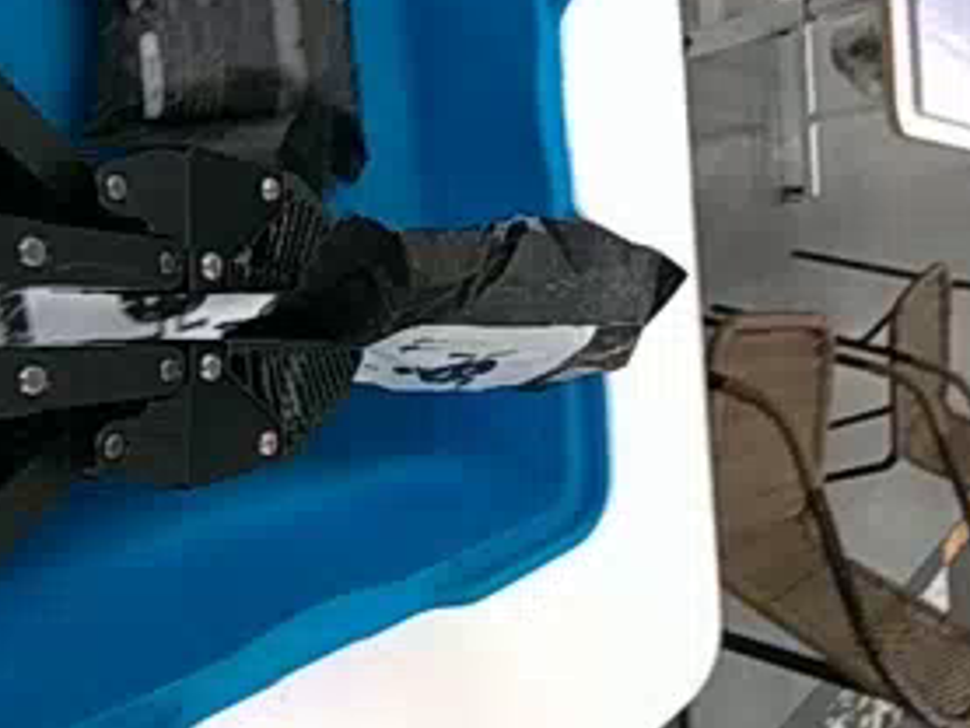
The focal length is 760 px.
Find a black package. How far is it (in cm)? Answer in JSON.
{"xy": [225, 40], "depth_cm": 22.0}
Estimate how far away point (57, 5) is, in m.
0.22
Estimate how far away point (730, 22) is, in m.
1.16
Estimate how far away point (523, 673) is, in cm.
37.7
